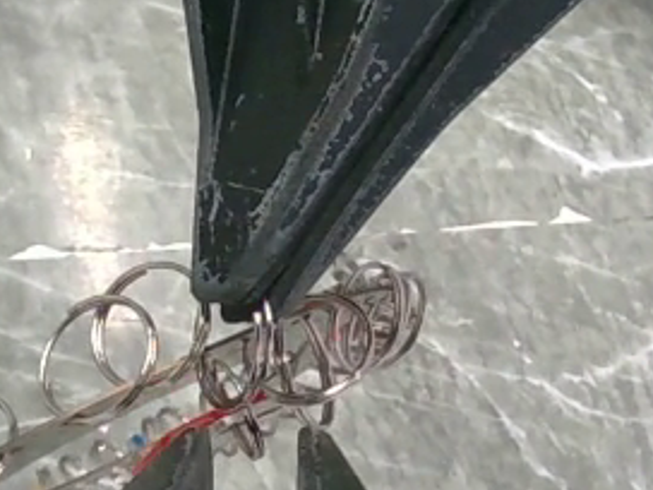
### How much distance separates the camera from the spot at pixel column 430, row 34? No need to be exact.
around 13 centimeters

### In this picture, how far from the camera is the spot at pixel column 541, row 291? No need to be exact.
around 53 centimeters

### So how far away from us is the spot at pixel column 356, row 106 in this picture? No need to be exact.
around 13 centimeters

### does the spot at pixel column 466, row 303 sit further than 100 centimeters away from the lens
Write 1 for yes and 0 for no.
0

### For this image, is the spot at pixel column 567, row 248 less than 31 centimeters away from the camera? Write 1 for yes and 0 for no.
0

